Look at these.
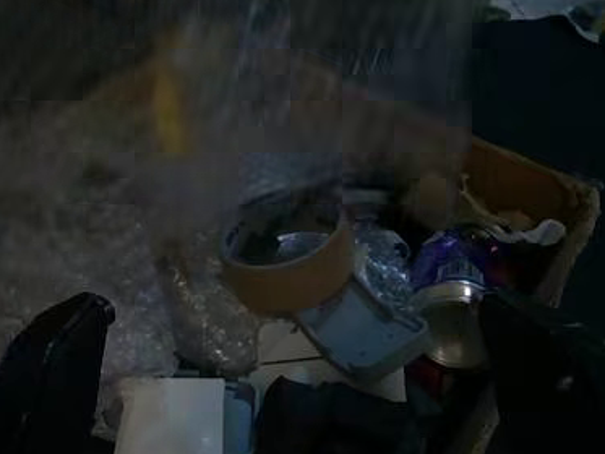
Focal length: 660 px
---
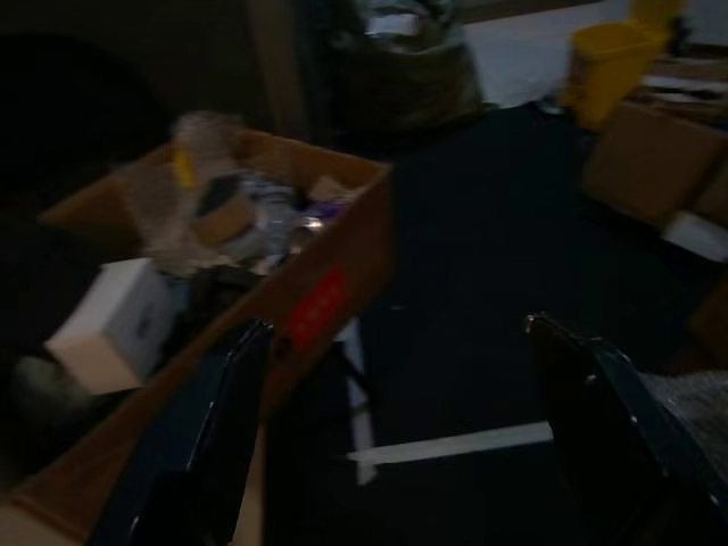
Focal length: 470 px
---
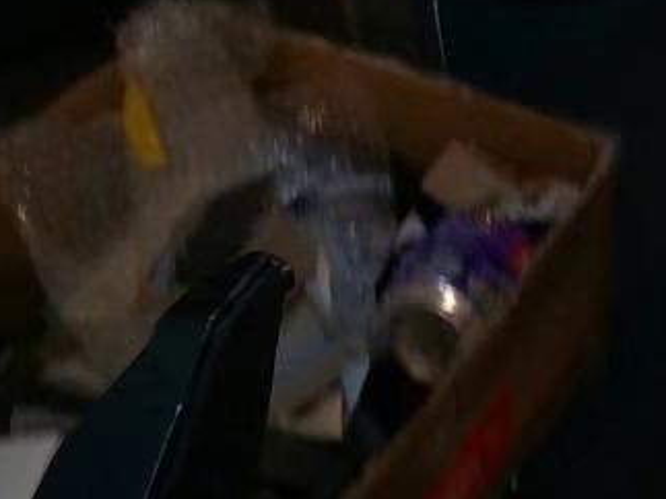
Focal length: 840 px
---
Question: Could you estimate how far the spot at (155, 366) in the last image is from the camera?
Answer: Its depth is about 87 mm.

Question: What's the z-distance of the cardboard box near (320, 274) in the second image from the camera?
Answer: The depth is 490 mm.

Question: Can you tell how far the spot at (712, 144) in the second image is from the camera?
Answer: 963 mm or so.

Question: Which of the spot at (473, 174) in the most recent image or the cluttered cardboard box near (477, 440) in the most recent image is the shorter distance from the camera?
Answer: That would be the cluttered cardboard box near (477, 440) in the most recent image.

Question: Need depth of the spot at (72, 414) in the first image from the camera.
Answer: Maybe 91 mm.

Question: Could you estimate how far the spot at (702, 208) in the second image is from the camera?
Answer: The spot at (702, 208) in the second image sits about 996 mm away.

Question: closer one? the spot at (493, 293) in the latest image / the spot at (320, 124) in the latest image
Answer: I'd say the spot at (493, 293) in the latest image.

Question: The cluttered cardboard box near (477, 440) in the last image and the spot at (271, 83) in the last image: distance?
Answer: That's roughly 264 mm.

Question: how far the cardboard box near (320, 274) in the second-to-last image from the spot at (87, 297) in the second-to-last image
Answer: Best guess: 213 mm.

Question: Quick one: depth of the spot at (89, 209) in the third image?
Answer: The spot at (89, 209) in the third image sits about 516 mm away.

